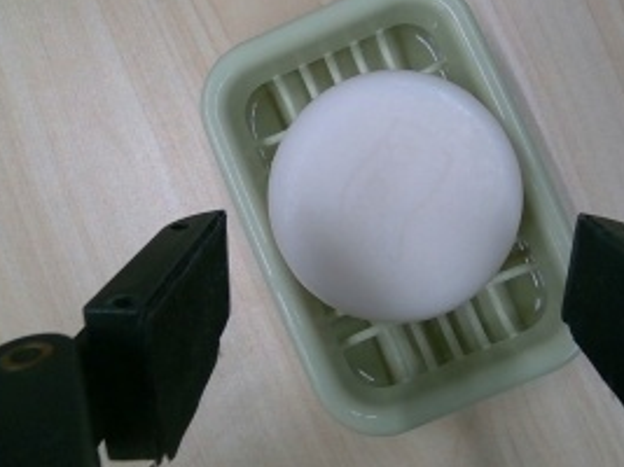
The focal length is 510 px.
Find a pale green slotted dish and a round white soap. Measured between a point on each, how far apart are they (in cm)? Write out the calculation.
Pale green slotted dish: at (393, 374), depth ≈ 16.0 cm
Round white soap: at (398, 192), depth ≈ 12.5 cm
Offset in the image plane ≈ 5.7 cm
Depth offset = 16.0 - 12.5 = 3.5 cm
Total distance = √(offset in the image plane² + depth offset²) = √(5.7² + 3.5²) = 6.7 cm
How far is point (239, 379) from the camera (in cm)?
18.0
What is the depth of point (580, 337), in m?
0.094
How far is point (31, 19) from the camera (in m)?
0.189
